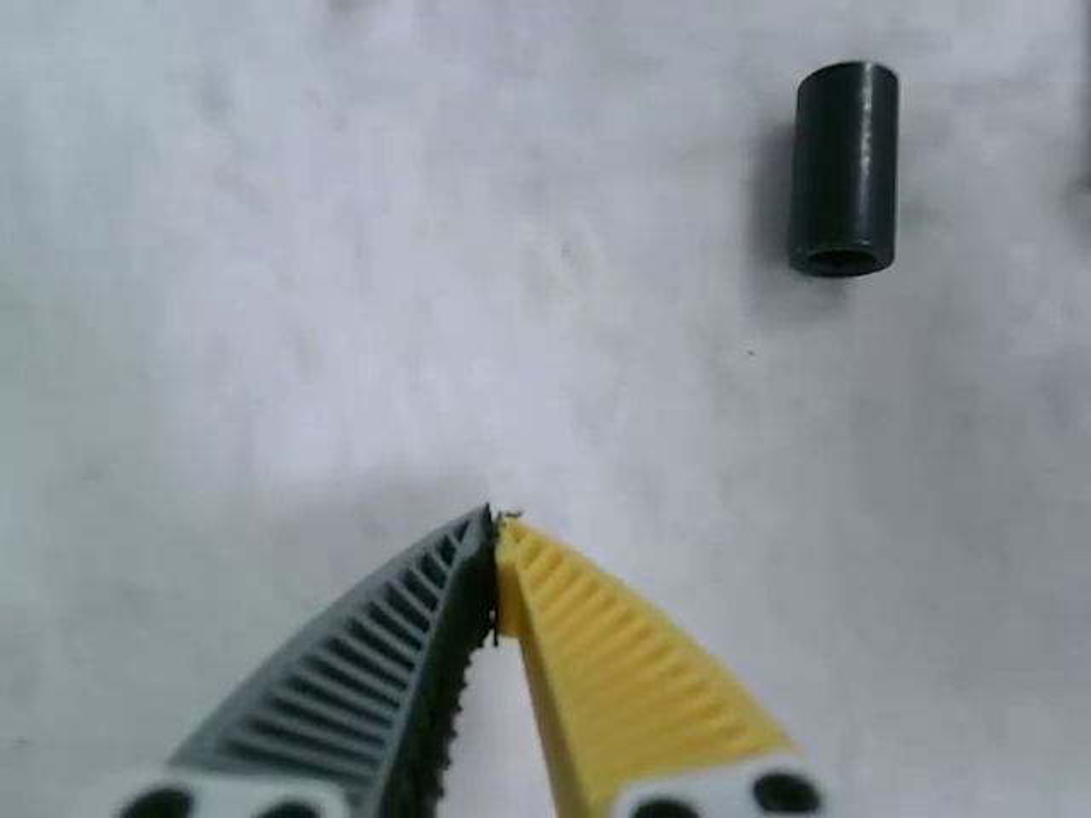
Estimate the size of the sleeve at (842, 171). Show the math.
Actual span: about 3.7 cm
Opposite edges: (841, 277), (845, 62)
Apparent span = sqrt((845 - 841)^2 + (277 - 62)^2) = 215 px
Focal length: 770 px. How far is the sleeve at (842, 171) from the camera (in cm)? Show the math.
Distance = focal length * actual span / apparent span = 770 * 3.7 / 215 = 13.3 cm
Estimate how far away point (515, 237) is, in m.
0.149
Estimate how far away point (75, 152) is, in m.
0.155
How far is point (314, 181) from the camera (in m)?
0.153
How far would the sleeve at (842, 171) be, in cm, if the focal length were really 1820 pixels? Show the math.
Distance = focal length * actual span / apparent span = 1820 * 3.7 / 215 = 31.3 cm
